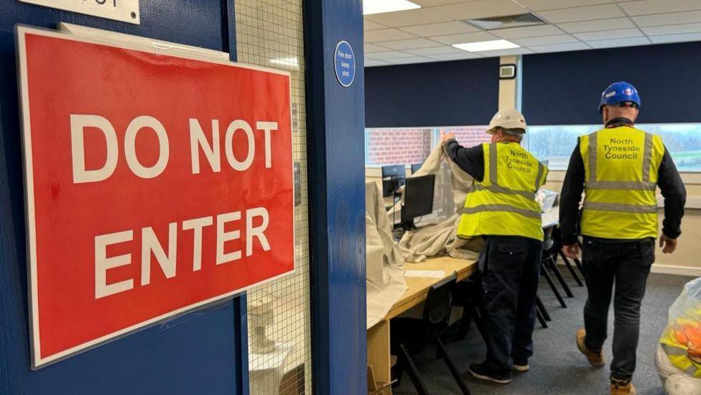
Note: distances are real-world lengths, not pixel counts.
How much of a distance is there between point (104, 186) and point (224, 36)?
39 centimetres

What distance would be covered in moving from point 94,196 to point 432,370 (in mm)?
2977

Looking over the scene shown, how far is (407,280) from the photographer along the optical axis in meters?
2.88

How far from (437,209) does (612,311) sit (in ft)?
6.16

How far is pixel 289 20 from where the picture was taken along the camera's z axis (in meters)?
1.25

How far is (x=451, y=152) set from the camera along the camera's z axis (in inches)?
131

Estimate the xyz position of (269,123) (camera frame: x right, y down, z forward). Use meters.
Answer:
(-0.16, -0.15, 1.10)

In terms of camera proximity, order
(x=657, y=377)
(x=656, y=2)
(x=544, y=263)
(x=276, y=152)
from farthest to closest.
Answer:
(x=544, y=263) → (x=656, y=2) → (x=657, y=377) → (x=276, y=152)

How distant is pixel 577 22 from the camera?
501 cm

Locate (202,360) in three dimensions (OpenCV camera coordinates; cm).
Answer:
(-27, 30, 102)

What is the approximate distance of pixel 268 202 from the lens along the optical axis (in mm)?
1105

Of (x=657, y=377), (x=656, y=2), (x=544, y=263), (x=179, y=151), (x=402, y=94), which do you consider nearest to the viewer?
(x=179, y=151)

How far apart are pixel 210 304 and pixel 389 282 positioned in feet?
6.01

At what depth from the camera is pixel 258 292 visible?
116 cm

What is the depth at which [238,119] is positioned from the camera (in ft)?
3.34

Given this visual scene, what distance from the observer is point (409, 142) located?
8.59 metres

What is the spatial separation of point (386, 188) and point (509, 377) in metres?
3.15

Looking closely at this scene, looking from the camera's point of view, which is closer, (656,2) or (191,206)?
(191,206)

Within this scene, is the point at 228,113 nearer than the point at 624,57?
Yes

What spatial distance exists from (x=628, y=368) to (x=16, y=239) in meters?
3.04

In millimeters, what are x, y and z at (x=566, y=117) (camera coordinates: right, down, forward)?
(2634, -973, 6758)

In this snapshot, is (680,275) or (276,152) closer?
(276,152)

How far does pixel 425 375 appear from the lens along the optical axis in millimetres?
3346
